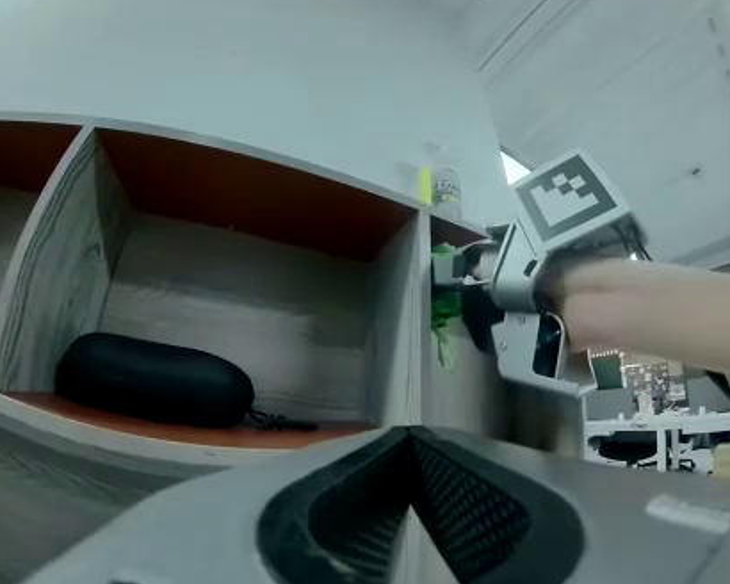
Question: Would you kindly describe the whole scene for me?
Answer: A wooden shelf unit with reddish-brown surfaces stands against a pale wall, with a dark elongated item in one compartment and a clear bottle on top. On the right, a person's arm is beside a gripper bearing a black-and-white square marker, next to something bright green in another compartment. A cluttered work area is visible in the background on the far right.

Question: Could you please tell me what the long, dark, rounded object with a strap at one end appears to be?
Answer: It appears to be a black zip-up style carrying case with a wrist strap.

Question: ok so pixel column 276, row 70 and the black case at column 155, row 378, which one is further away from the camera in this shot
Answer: pixel column 276, row 70

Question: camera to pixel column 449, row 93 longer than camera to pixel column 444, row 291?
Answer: yes

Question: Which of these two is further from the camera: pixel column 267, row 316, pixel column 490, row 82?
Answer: pixel column 490, row 82

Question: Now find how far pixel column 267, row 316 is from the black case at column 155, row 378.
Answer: 13.7 cm

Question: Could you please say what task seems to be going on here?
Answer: Someone seems to be using a gripper to handle a bright green item in the right-hand shelf compartment.

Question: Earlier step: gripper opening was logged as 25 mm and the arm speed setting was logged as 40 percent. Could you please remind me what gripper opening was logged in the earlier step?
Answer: It was 25 mm.

